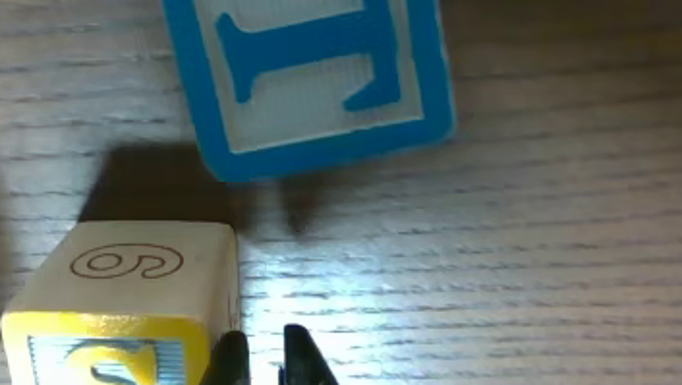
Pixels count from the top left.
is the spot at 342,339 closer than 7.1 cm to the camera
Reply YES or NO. NO
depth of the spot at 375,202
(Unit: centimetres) 11.1 cm from the camera.
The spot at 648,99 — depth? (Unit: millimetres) I'd say 107 mm.
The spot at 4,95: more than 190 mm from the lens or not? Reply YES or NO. NO
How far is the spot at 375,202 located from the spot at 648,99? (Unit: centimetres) ~4.6 cm
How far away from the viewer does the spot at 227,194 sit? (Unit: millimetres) 110 mm from the camera.
